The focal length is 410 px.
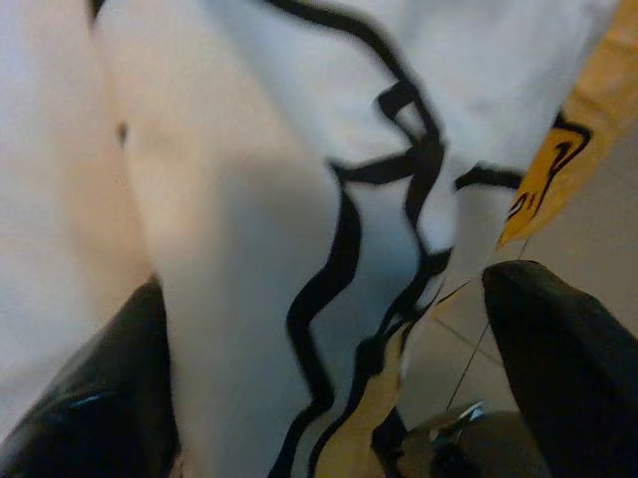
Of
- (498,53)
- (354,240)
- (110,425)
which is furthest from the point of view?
(498,53)

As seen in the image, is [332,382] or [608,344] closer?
[608,344]

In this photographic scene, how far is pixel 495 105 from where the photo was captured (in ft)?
0.370

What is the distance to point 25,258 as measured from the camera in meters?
0.090

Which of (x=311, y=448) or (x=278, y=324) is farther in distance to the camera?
(x=311, y=448)

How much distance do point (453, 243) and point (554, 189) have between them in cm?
24.7

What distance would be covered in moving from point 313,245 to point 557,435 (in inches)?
2.19

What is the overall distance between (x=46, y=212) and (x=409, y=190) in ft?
0.268

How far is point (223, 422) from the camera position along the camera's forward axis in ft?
0.239

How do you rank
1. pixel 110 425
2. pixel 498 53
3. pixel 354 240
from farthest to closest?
pixel 498 53
pixel 354 240
pixel 110 425

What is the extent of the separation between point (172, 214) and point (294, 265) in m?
0.022

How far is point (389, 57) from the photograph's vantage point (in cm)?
9.3

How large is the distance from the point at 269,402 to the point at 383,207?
0.045 meters

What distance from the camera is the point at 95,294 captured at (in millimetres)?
91

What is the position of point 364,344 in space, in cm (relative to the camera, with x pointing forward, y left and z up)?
(9.3, -1.0, -2.4)

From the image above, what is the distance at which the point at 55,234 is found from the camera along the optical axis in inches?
3.59

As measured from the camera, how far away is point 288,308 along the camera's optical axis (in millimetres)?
73

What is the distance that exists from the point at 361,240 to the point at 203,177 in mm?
34

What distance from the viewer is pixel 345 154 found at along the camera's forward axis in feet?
0.270

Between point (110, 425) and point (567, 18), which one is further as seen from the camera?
point (567, 18)

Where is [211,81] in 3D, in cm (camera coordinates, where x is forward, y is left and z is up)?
(6.5, 1.8, 2.6)

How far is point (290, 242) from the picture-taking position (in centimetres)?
7.2

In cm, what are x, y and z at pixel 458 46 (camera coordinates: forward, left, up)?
(10.6, -3.6, 5.1)
